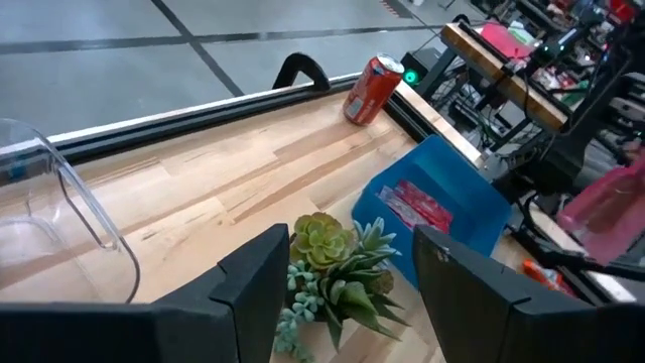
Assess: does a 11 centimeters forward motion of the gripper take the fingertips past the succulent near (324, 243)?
No
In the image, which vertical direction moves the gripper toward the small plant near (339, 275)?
Down
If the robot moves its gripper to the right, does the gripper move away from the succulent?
Yes
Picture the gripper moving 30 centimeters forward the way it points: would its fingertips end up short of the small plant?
No
